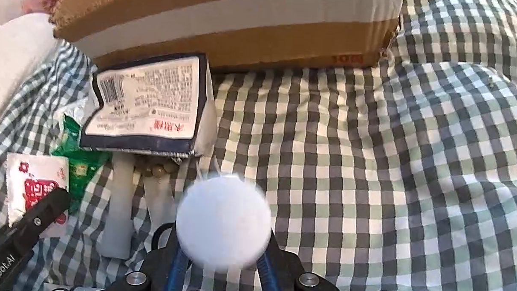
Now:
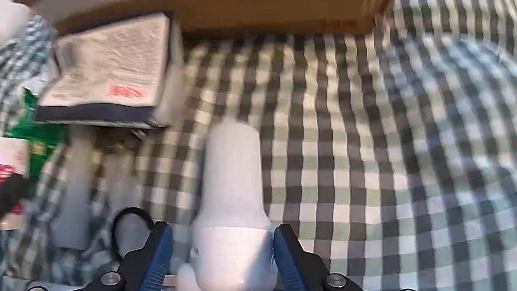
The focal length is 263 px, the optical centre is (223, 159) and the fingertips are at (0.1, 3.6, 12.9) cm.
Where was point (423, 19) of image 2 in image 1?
[424, 46]
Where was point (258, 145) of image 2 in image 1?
[278, 169]
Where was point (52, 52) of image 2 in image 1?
[93, 84]
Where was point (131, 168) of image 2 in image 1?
[169, 189]
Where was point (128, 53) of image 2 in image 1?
[165, 90]
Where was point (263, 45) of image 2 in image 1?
[282, 79]
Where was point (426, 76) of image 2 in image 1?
[424, 102]
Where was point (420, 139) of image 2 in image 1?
[417, 160]
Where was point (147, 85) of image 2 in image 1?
[184, 120]
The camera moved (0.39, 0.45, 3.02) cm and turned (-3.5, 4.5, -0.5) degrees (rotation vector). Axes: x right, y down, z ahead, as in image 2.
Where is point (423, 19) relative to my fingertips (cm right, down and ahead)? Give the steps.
In image 1: (424, 46)
Lens distortion: too large to triangulate
Depth by eye ≈ 14.9 cm
Right of the camera ≈ 16.9 cm
Down from the camera ≈ -11.9 cm
Offset = (right, down, depth) − fingertips = (16.9, -11.9, 14.9) − (0.1, 3.6, 12.9) = (16.8, -15.5, 2.0) cm
Between the fingers? no
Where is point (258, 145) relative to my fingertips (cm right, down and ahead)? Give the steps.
In image 1: (278, 169)
Lens distortion: small
With the camera's turn undone = (278, 169) rotated by (3.5, -4.5, 0.5) degrees = (257, 153)
Shift in y = 153 − 145 = 8 px, too small to triangulate
Depth by eye ≈ 15.0 cm
Right of the camera = (x − centre x) × depth / focal length = (258 − 223) × 15.0 / 263 = 2.0 cm
Down from the camera = (y − centre y) × depth / focal length = (145 − 159) × 15.0 / 263 = -0.8 cm
Offset = (right, down, depth) − fingertips = (2.0, -0.8, 15.0) − (0.1, 3.6, 12.9) = (1.9, -4.4, 2.1) cm
Between the fingers? no
